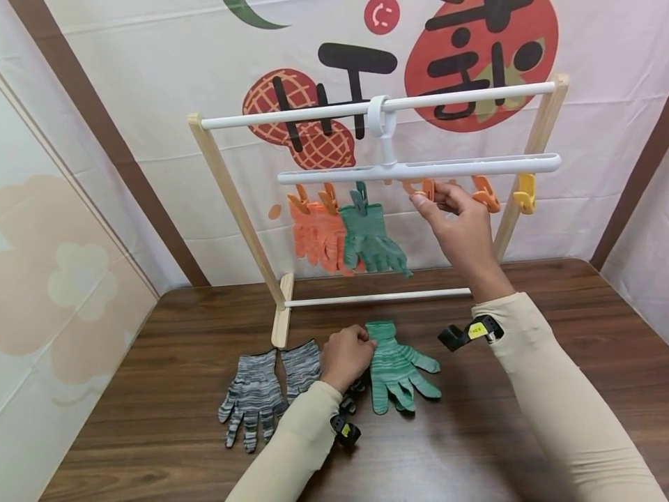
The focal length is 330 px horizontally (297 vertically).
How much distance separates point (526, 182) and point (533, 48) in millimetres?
299

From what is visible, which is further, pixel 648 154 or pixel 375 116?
pixel 648 154

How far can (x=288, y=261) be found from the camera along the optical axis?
79.2cm

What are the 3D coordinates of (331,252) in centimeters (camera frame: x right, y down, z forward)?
(-0.5, 0.3, 59.5)

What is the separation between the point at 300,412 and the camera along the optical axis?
1.381 ft

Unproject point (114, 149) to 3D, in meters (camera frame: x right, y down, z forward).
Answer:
(-0.376, -0.192, 0.580)

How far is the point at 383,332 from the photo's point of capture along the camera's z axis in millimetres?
602

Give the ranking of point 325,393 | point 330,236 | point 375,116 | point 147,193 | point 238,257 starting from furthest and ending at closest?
1. point 238,257
2. point 147,193
3. point 330,236
4. point 325,393
5. point 375,116

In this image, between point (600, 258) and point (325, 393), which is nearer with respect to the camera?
point (325, 393)

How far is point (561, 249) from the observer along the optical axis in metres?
0.765

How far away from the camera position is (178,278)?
0.808 metres

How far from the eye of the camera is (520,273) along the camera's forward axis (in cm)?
75.7

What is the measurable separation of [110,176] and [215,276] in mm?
312

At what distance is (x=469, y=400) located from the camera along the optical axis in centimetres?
52.9

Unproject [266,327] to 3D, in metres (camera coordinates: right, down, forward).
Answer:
(-0.141, 0.177, 0.699)

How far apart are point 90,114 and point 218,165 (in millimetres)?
281

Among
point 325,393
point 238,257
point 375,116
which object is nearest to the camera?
point 375,116

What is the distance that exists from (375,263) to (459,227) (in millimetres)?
241

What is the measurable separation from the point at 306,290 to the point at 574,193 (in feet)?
1.980

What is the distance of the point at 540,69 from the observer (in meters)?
0.524

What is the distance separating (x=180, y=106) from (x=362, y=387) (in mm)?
579

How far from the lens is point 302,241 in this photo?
63.9 cm

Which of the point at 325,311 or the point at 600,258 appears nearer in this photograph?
the point at 325,311
